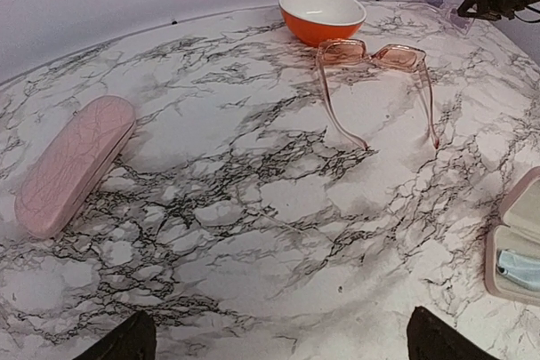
Query: Operator question: how far should I jog the arm left/right and up/down to center on the pink case at (x=71, y=165)?
Result: left 18.1 centimetres, up 0.2 centimetres
Query: distance gripper fingertips→the pink-rimmed case at (x=527, y=208)?
Result: 26.5 centimetres
Query: gripper pushed 20 centimetres where it points... still short of the pink case at (x=71, y=165)?
Result: no
Query: Current distance from fingertips to the orange bowl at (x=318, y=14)?
Result: 41.7 centimetres
